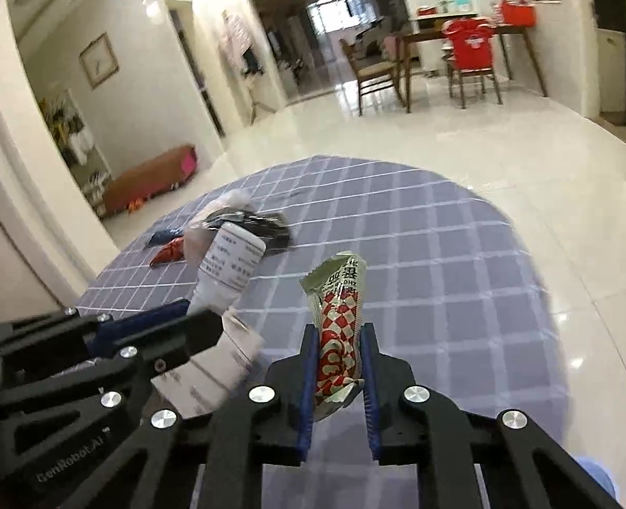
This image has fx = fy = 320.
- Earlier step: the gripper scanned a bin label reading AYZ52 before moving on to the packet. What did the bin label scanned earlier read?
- AYZ52
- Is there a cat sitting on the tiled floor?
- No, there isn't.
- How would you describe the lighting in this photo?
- The room is brightly lit, with light reflecting off the glossy floor tiles.
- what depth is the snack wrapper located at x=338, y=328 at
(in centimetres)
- 13 cm
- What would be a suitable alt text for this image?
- A black robotic gripper holds a red-and-white checked packet above a grid-patterned cloth in a bright tiled room.
